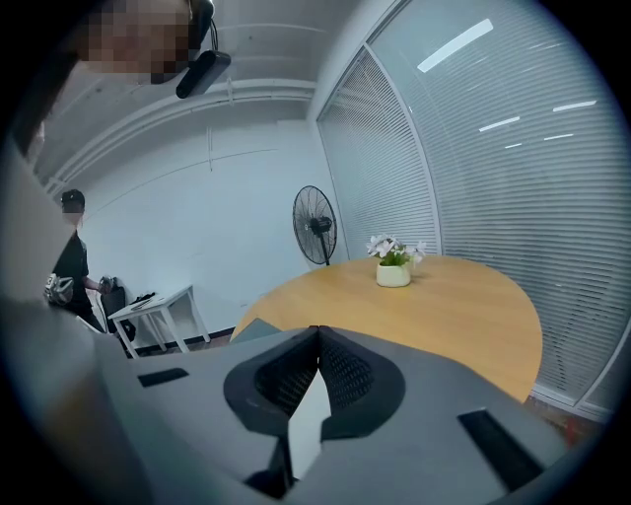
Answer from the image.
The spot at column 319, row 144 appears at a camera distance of 1.6 m.
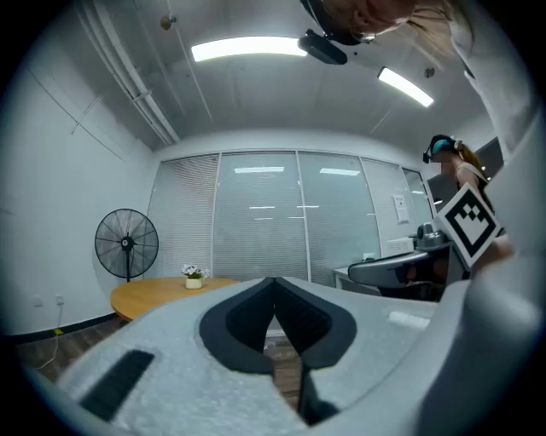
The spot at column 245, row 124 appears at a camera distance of 1.9 m.
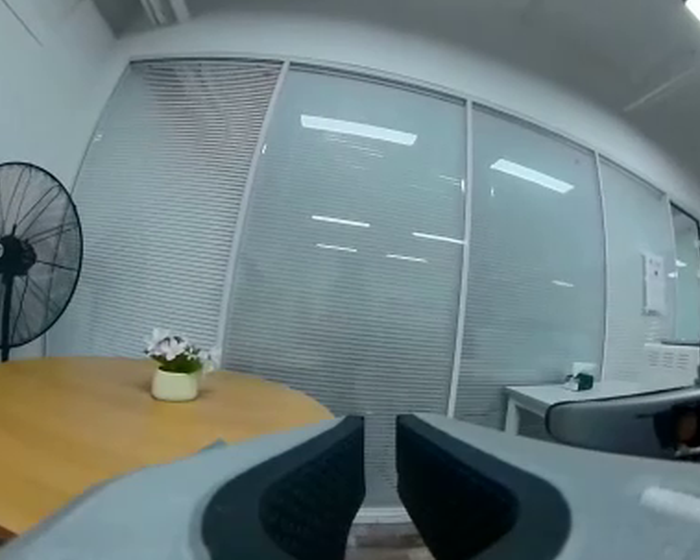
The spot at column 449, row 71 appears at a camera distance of 1.5 m.
